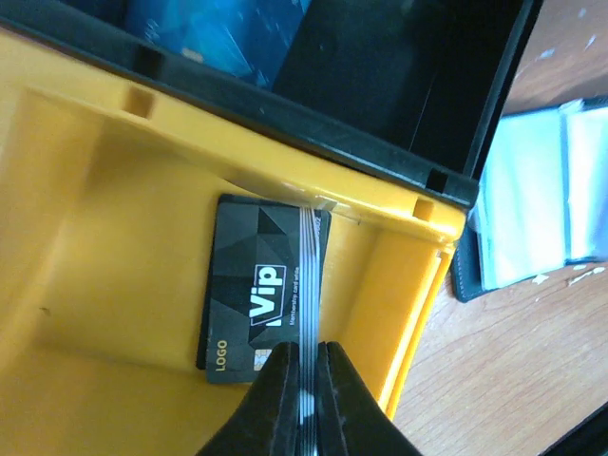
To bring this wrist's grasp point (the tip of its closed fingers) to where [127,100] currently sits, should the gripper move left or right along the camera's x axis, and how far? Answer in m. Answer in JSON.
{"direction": "left", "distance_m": 0.044}

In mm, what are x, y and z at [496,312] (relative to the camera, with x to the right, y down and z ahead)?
(125, 53, 236)

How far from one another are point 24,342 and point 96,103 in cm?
12.2

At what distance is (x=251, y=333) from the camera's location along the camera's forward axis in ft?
0.591

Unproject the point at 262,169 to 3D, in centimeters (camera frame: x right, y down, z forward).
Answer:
(-1.1, -1.7, 10.4)

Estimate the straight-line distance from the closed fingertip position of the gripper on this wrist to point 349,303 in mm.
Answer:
108

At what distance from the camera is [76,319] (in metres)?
0.164

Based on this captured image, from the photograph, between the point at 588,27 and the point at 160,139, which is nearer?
the point at 160,139

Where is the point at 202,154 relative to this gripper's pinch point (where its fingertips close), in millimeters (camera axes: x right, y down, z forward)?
(-28, -55, 7)

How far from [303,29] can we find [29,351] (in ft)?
0.617

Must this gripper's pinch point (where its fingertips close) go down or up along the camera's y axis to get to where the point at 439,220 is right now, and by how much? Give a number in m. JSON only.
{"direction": "up", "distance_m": 0.038}

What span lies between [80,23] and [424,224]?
0.108 m

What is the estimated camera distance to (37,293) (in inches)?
6.21

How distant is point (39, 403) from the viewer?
0.135 meters

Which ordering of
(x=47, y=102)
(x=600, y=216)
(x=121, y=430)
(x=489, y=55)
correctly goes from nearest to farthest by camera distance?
(x=47, y=102) < (x=121, y=430) < (x=489, y=55) < (x=600, y=216)

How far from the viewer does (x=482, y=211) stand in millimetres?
205

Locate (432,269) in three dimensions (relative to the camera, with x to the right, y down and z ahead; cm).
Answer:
(5.8, 1.8, 16.3)

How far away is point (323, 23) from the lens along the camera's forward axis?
7.03 inches

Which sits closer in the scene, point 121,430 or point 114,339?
point 121,430

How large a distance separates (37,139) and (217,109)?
0.170ft

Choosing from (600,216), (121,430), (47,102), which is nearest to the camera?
(47,102)

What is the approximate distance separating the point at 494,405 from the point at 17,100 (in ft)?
0.965

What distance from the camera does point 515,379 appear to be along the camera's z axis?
0.819ft

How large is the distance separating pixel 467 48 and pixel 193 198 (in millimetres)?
151

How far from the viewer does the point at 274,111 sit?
10.1 centimetres

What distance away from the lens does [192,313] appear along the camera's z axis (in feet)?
0.583

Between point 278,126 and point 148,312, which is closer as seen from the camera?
point 278,126
